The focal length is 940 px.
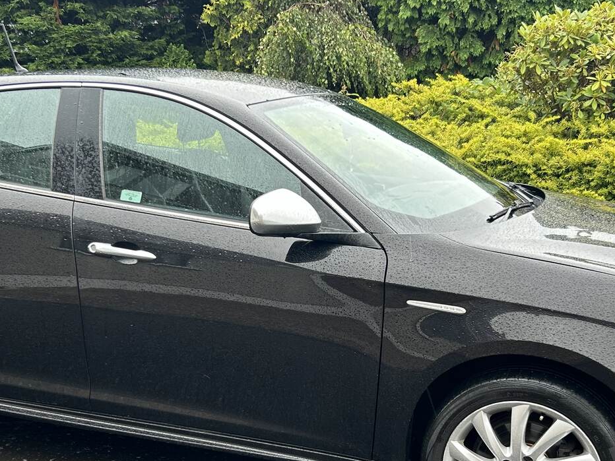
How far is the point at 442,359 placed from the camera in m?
3.18

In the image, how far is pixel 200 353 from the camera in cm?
353

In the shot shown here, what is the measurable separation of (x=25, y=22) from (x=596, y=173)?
1501cm

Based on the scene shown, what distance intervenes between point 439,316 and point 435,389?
0.92ft

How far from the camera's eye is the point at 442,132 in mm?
7143

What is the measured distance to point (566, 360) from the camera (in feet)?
9.94

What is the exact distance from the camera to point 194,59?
69.4 ft

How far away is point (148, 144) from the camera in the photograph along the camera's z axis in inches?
147

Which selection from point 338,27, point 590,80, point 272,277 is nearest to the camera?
point 272,277

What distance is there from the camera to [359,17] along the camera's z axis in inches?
694

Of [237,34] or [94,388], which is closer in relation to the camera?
[94,388]

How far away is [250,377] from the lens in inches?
136

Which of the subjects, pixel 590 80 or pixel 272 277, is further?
pixel 590 80

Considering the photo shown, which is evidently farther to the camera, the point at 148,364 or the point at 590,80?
the point at 590,80

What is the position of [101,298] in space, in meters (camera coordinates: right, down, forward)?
(-0.80, 0.27, 3.65)

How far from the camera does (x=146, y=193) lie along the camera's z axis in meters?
3.66

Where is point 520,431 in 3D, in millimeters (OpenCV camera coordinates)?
(715, 674, 3089)

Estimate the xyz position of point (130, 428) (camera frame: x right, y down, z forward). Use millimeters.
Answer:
(-716, 802, 3737)

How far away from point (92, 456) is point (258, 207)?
158cm

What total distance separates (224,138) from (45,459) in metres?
1.67

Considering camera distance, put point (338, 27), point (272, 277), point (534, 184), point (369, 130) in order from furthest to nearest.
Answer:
point (338, 27)
point (534, 184)
point (369, 130)
point (272, 277)

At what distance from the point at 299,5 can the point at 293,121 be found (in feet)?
46.8

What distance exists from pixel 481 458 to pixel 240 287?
3.45 feet
